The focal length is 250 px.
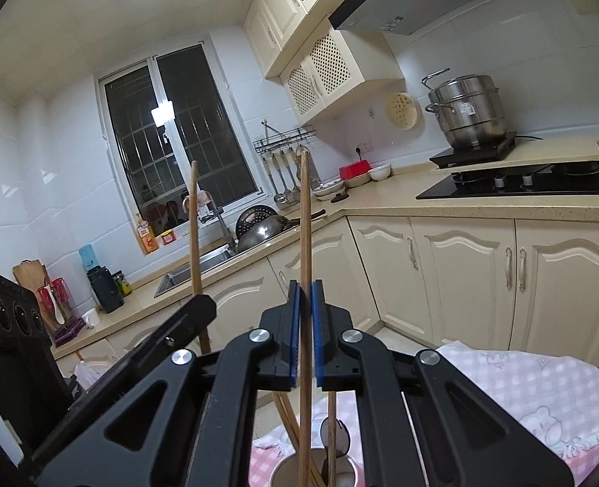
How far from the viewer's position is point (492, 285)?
603 millimetres

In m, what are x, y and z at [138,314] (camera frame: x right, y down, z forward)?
(-0.678, 0.312, 0.870)

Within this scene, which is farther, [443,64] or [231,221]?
[231,221]

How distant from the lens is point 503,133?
0.588m

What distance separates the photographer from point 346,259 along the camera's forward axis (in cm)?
123.3

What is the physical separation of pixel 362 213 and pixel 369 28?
85.8 centimetres

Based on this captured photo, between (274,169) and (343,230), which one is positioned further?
(274,169)

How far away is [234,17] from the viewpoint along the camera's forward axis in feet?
4.107

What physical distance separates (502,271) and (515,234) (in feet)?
0.446

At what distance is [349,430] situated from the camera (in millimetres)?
269

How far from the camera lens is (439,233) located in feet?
2.429

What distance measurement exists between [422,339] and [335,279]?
56.3 cm

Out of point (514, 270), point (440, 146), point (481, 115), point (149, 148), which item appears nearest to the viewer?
point (514, 270)

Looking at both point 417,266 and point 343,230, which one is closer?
point 417,266

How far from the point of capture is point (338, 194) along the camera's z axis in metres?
1.448

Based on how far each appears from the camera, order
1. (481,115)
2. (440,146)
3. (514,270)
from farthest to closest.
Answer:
1. (440,146)
2. (481,115)
3. (514,270)

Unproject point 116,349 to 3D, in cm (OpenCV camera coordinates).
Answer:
(-82.2, 49.7, 82.6)

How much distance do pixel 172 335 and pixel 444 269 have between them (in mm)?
885

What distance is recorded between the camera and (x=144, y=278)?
4.427ft

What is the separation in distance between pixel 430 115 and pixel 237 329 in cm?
143.0

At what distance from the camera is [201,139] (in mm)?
1506

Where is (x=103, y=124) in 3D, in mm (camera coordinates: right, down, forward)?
(-1348, -769, 1160)

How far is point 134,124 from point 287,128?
1108 millimetres
